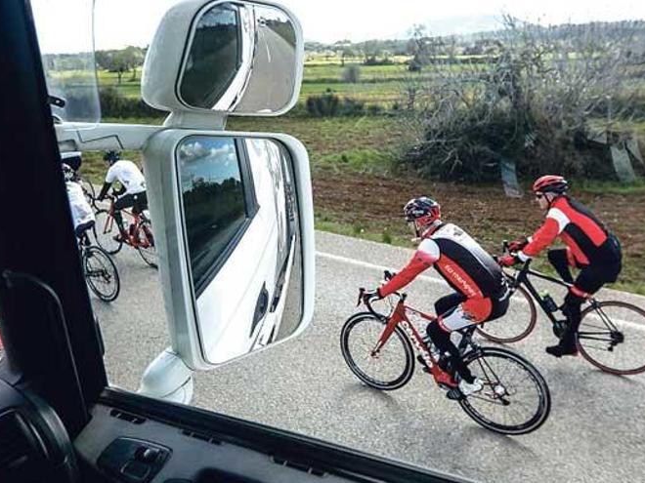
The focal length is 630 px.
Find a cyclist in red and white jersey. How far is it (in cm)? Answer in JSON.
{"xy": [460, 276], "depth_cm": 441.1}
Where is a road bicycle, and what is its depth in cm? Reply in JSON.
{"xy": [397, 366], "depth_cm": 475.7}
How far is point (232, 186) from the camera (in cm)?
208.0
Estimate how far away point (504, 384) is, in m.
4.41
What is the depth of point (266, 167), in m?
2.13
